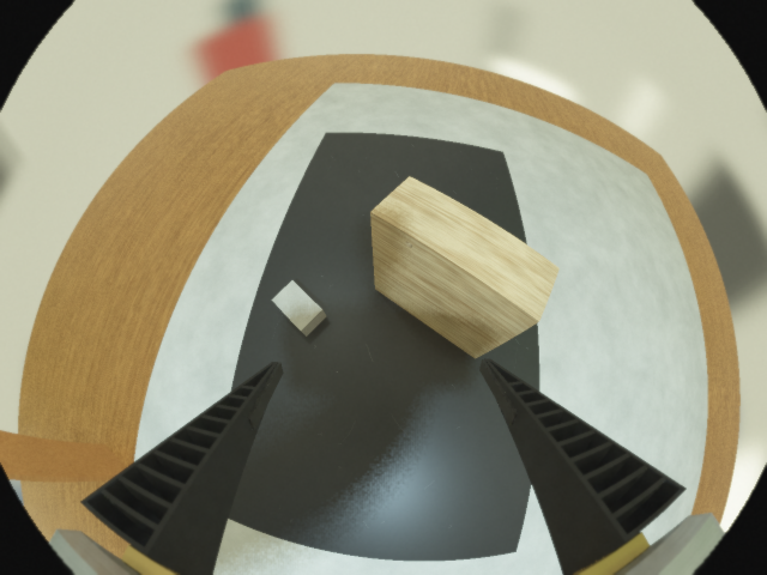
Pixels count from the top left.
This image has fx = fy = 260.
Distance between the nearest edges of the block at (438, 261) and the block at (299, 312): 0.06 m
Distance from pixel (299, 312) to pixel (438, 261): 0.16 m
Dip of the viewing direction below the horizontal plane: 65 deg
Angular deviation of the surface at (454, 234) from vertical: 90 deg
